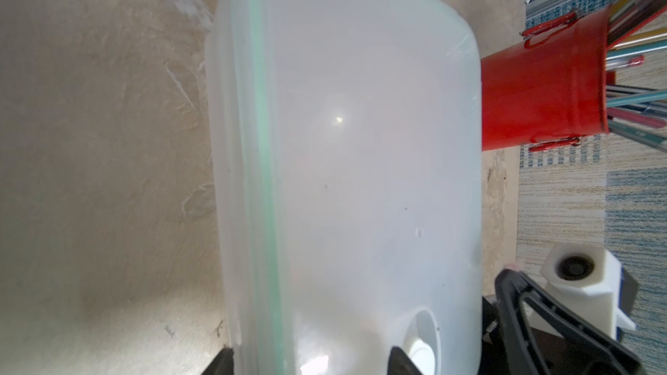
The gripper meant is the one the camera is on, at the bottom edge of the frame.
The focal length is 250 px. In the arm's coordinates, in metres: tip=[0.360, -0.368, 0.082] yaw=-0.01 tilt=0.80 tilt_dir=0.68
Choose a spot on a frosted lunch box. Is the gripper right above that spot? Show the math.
Frosted lunch box: at (353, 193)
Spot straight below the gripper: (246, 311)
Error right in the picture ≈ 0.019 m
Error up in the picture ≈ 0.059 m
Picture right, in the arm's axes = (cos(yaw), sin(yaw)) = (cos(-0.01), sin(-0.01)) = (1.000, -0.010)
Picture up, in the arm's axes = (-sin(yaw), cos(yaw)) = (0.010, 1.000)
Move = error right × picture right + error up × picture up = 0.019 × (1.000, -0.010) + 0.059 × (0.010, 1.000) = (0.020, 0.059) m
Goal = tip + move = (0.360, -0.368) + (0.020, 0.059) = (0.380, -0.309) m
Distance to move = √(0.020² + 0.059²) = 0.062 m
Lined up (within 0.02 m)? 0.062 ≥ 0.02, so no
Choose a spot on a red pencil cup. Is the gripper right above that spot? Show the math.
Red pencil cup: at (539, 89)
Spot straight below the gripper: (246, 311)
Error right in the picture ≈ 0.222 m
Error up in the picture ≈ 0.150 m
Picture right, in the arm's axes = (cos(yaw), sin(yaw)) = (cos(-0.01), sin(-0.01)) = (1.000, -0.010)
Picture up, in the arm's axes = (-sin(yaw), cos(yaw)) = (0.010, 1.000)
Move = error right × picture right + error up × picture up = 0.222 × (1.000, -0.010) + 0.150 × (0.010, 1.000) = (0.224, 0.148) m
Goal = tip + move = (0.360, -0.368) + (0.224, 0.148) = (0.584, -0.220) m
Distance to move = √(0.224² + 0.148²) = 0.268 m
Lined up (within 0.02 m)? 0.268 ≥ 0.02, so no
